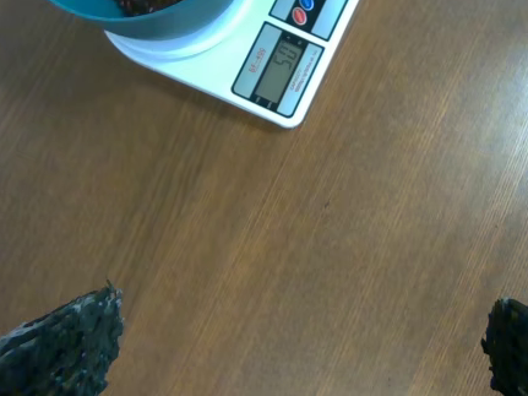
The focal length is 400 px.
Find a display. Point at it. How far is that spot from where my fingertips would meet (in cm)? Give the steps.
Where the fingertips would meet: pixel (306, 317), depth: about 9.5 cm
Display: pixel (287, 57), depth: about 33.1 cm
Forward = object depth - fingertip depth = 33.1 - 9.5 = 23.6 cm
Right of the fingertips: about -1.8 cm
Down from the fingertips: about -13.3 cm
Straight-line distance = sqrt(forward^2 + right^2 + down^2) = sqrt(23.6^2 + (-1.8)^2 + (-13.3)^2) = 27.1 cm
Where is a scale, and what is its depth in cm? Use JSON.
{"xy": [254, 59], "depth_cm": 33.0}
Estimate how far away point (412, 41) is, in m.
0.345
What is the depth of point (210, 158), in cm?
34.1
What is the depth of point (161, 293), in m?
0.325
